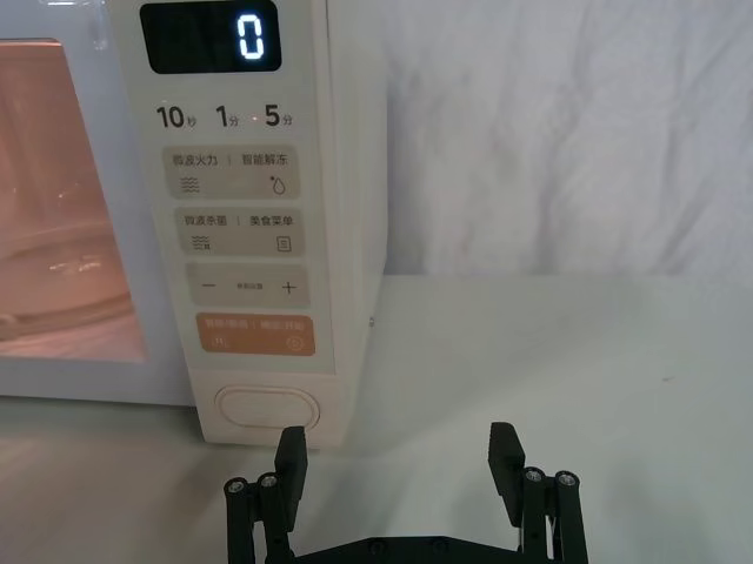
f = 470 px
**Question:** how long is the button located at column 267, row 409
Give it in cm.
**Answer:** 5.5 cm

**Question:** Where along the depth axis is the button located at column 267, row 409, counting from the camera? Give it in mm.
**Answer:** 244 mm

